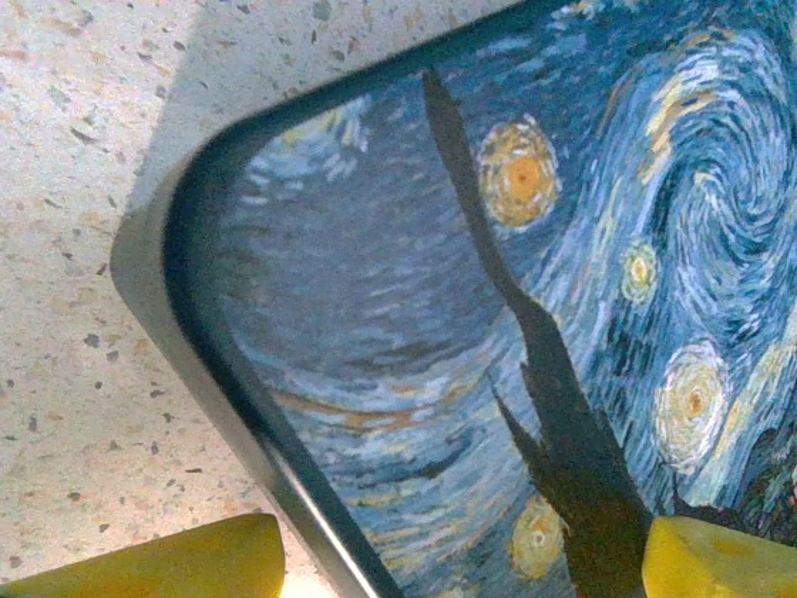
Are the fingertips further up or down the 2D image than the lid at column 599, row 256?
The fingertips are further down in the 2D image.
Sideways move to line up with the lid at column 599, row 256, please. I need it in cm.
I'd say 1.8 centimeters right.
